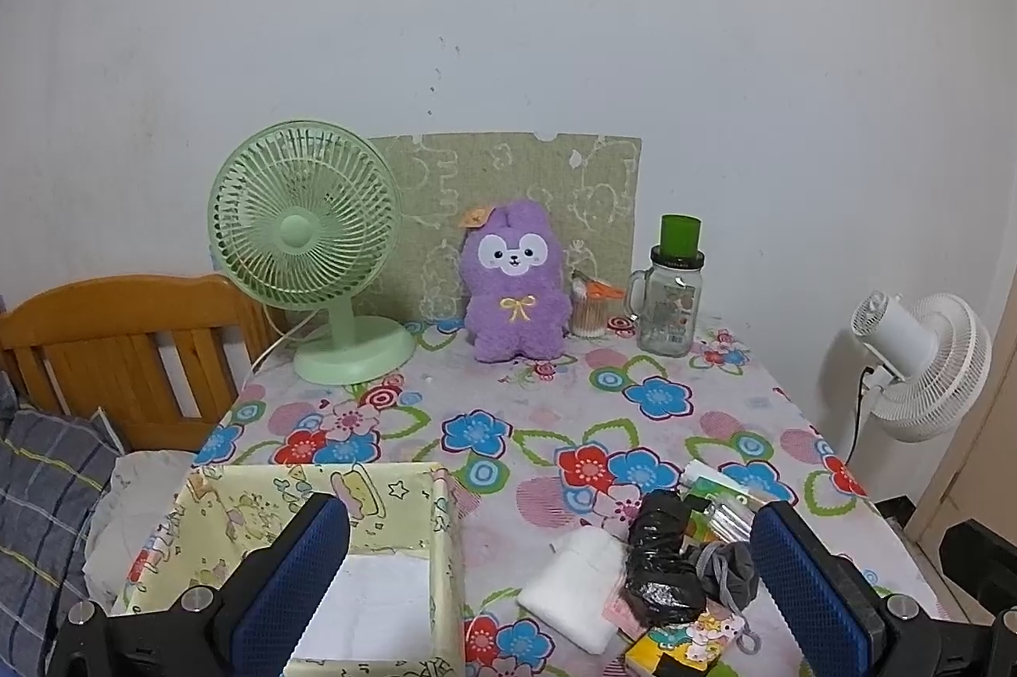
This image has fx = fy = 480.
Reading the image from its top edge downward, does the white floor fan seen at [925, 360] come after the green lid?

yes

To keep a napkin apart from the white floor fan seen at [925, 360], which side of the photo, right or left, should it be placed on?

left

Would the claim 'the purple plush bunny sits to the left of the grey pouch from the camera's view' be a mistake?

no

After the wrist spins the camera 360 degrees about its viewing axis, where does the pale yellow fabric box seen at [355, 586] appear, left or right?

left

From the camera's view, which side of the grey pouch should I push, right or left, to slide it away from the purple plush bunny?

left

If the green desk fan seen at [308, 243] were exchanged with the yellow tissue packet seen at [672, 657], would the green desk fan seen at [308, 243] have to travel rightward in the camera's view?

yes

